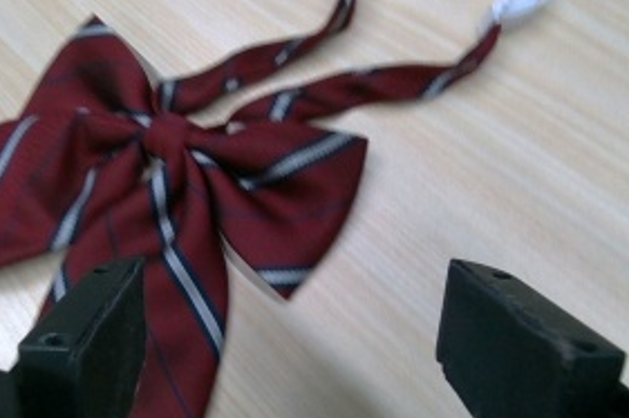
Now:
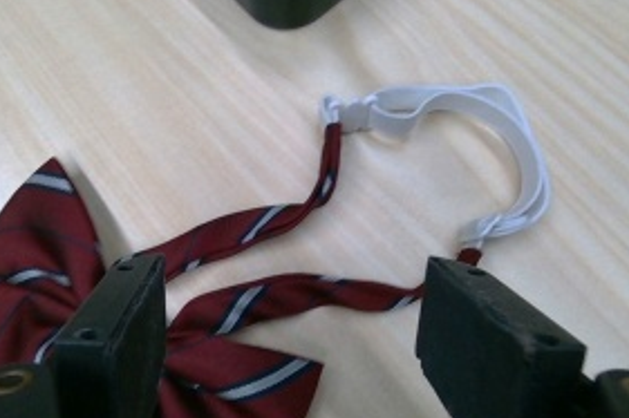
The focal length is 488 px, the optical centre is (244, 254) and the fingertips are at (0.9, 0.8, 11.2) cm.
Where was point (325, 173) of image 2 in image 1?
out of view
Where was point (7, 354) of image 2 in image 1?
[61, 174]
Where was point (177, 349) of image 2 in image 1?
[225, 139]
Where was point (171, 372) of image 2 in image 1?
[220, 161]
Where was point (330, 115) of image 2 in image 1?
out of view
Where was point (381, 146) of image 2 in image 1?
out of view
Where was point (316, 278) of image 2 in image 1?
[350, 75]
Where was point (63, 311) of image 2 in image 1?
[116, 133]
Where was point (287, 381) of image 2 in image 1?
[334, 153]
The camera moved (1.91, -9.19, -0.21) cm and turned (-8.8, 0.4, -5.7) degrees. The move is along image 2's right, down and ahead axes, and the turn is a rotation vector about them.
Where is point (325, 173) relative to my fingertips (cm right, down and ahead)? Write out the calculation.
In image 1: out of view, so can't triangulate
Estimated depth: about 17.1 cm
Right of the camera = (x - centre x) * depth / focal length = (325 - 244) * 17.1 / 488 = 2.8 cm
Down from the camera = (y - centre y) * depth / focal length = (173 - 254) * 17.1 / 488 = -2.8 cm
Offset = (right, down, depth) - fingertips = (2.8, -2.8, 17.1) - (0.9, 0.8, 11.2) = (1.9, -3.6, 5.9) cm
Would closing now pinch that exact spot? no
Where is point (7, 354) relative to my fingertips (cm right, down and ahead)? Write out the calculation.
In image 1: (61, 174)
Lens distortion: small
Without the rotation = (61, 174) rotated by (8.8, -0.4, 5.7) degrees = (63, 75)
Shift in y = 75 - 354 = -279 px
Pixels from centre = 75 - 254 = -179 px
Depth = (focal length * move down - pixels from centre * move ahead) / shift = (488 * (-9.19) - (-179) * (-0.21)) / (-279) = (-4484.72 - 37.59) / (-279) = -4522.31 / (-279) = 16.2 cm
Right of the camera = (x - centre x) * depth / focal length = (7 - 244) * 16.2 / 488 = -7.9 cm
Down from the camera = (y - centre y) * depth / focal length = (354 - 254) * 16.2 / 488 = 3.3 cm
Offset = (right, down, depth) - fingertips = (-7.9, 3.3, 16.2) - (0.9, 0.8, 11.2) = (-8.8, 2.5, 5.0) cm
Would closing now pinch that exact spot? no
